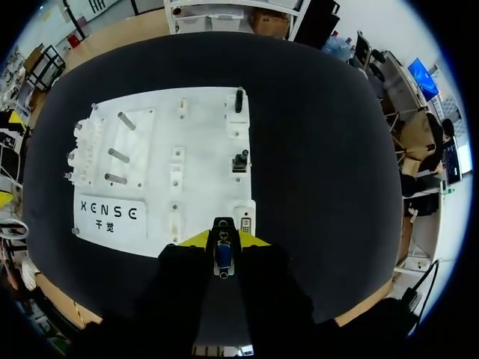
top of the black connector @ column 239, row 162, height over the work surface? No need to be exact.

~3 cm

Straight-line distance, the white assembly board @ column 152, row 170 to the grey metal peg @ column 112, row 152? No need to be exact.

~6 cm

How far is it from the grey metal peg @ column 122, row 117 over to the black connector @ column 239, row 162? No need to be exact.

~16 cm

